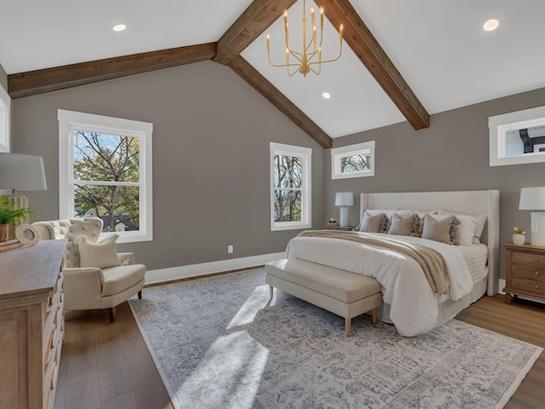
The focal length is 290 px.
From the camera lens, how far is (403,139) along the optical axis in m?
4.80

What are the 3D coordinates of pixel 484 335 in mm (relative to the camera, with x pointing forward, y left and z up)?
(2519, -1920, -1189)

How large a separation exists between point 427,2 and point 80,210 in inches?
187

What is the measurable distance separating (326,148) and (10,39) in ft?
16.5

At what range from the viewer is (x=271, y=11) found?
3.50 metres

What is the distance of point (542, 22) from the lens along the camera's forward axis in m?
2.73

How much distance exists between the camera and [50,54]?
9.89 feet

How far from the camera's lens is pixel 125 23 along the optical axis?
3001 mm

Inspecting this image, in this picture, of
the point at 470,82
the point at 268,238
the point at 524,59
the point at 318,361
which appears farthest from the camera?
the point at 268,238

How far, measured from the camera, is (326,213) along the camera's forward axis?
6292 mm

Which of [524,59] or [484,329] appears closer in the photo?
[484,329]

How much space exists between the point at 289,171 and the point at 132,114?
3008 mm

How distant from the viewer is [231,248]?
4916mm

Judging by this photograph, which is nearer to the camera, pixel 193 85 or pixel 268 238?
pixel 193 85

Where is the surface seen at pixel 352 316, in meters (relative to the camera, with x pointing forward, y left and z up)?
(2.52, -0.72, -1.00)

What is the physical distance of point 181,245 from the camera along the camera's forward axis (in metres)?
4.40

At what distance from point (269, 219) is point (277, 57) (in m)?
2.76

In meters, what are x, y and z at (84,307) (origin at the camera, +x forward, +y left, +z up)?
(2.78, 1.78, -0.98)

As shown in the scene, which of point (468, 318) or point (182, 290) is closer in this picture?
point (468, 318)

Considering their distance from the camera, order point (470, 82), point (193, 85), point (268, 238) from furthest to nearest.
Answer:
point (268, 238)
point (193, 85)
point (470, 82)

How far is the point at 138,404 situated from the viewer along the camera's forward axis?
1766 mm

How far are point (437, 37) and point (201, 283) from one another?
14.3 ft

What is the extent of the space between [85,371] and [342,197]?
14.7 feet
